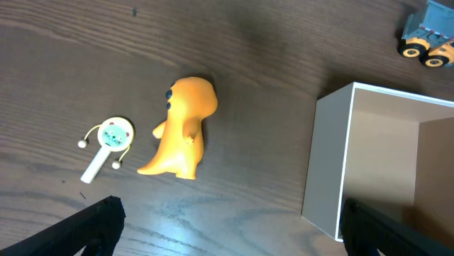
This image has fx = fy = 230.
Excluding the object nearer the right edge of the view, which one remains, the small white rattle toy located at (115, 131) or the orange toy located at (189, 95)? -> The small white rattle toy.
If the orange toy located at (189, 95) is the target, is a leftward correction in the camera view the wrong move? -> No.
Suppose the lens faces north horizontally: is the small white rattle toy located at (115, 131) more to the east or west of the image centre? -> West.
